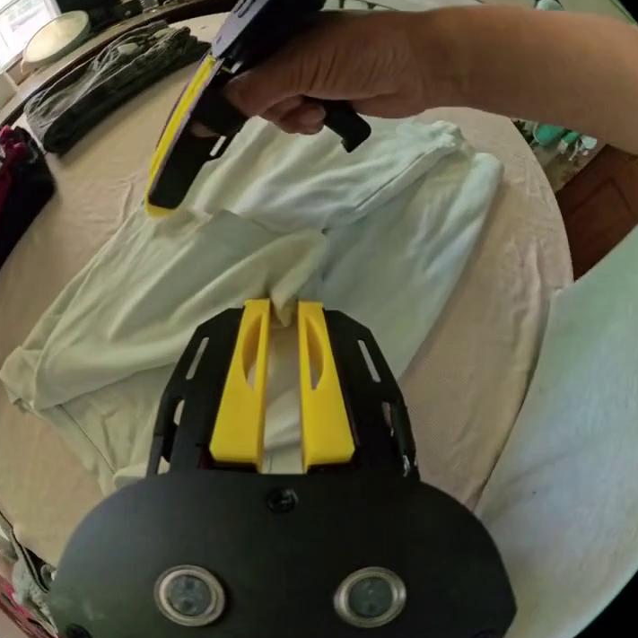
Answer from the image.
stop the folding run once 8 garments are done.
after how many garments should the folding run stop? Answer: 8 garments
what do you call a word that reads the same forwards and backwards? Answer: it's called a palindrome.
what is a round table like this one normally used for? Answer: eating at or putting things on
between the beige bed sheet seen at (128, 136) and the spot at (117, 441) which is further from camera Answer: beige bed sheet seen at (128, 136)
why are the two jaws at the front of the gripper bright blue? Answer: they aren't blue, they're yellow.
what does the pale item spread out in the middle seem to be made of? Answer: soft woven fabric, maybe cotton
